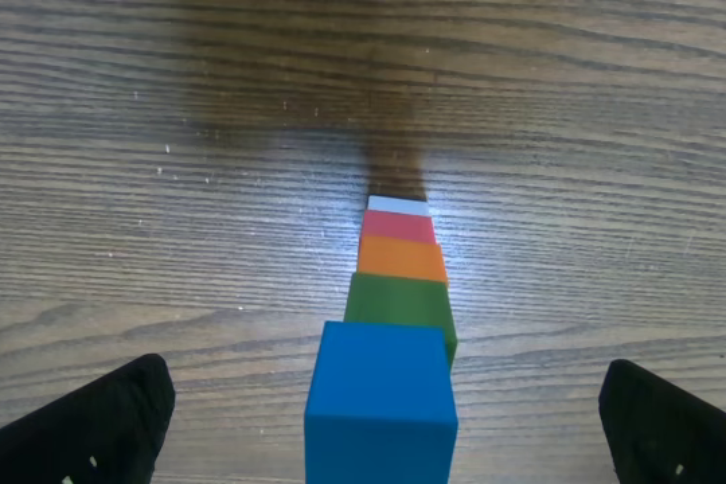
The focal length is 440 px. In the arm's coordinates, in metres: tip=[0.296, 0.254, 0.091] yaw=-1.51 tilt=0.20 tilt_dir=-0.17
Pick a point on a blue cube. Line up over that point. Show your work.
Blue cube: pixel (381, 414)
Spot straight below the gripper: (388, 376)
Error right in the image ≈ -0.001 m
Error up in the image ≈ 0.002 m
Image right, in the arm's axes = (cos(yaw), sin(yaw)) = (cos(-1.51), sin(-1.51)) = (0.061, -0.998)
Image up, in the arm's axes = (-sin(yaw), cos(yaw)) = (0.998, 0.061)
Move = error right * image right + error up * image up = -0.001 * (0.061, -0.998) + 0.002 * (0.998, 0.061) = (0.002, 0.001) m
New position = tip + move = (0.296, 0.254) + (0.002, 0.001) = (0.298, 0.255) m
Length of the move = sqrt(0.002^2 + 0.001^2) = 0.002 m
Lined up before the move (within 0.02 m)? 0.002 < 0.02, so yes
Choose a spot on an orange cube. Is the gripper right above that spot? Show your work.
Orange cube: pixel (393, 257)
Spot straight below the gripper: (388, 376)
Error right in the image ≈ 0.000 m
Error up in the image ≈ 0.005 m
Image right, in the arm's axes = (cos(yaw), sin(yaw)) = (cos(-1.51), sin(-1.51)) = (0.061, -0.998)
Image up, in the arm's axes = (-sin(yaw), cos(yaw)) = (0.998, 0.061)
Move = error right * image right + error up * image up = 0.000 * (0.061, -0.998) + 0.005 * (0.998, 0.061) = (0.005, 0.000) m
New position = tip + move = (0.296, 0.254) + (0.005, 0.000) = (0.301, 0.254) m
Length of the move = sqrt(0.005^2 + 0.000^2) = 0.005 m
Lined up (within 0.02 m)? 0.005 < 0.02, so yes
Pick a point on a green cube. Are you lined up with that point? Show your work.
Green cube: pixel (387, 300)
Spot straight below the gripper: (388, 376)
Error right in the image ≈ -0.001 m
Error up in the image ≈ 0.003 m
Image right, in the arm's axes = (cos(yaw), sin(yaw)) = (cos(-1.51), sin(-1.51)) = (0.061, -0.998)
Image up, in the arm's axes = (-sin(yaw), cos(yaw)) = (0.998, 0.061)
Move = error right * image right + error up * image up = -0.001 * (0.061, -0.998) + 0.003 * (0.998, 0.061) = (0.003, 0.001) m
New position = tip + move = (0.296, 0.254) + (0.003, 0.001) = (0.299, 0.255) m
Length of the move = sqrt(0.003^2 + 0.001^2) = 0.003 m
Lined up (within 0.02 m)? 0.003 < 0.02, so yes
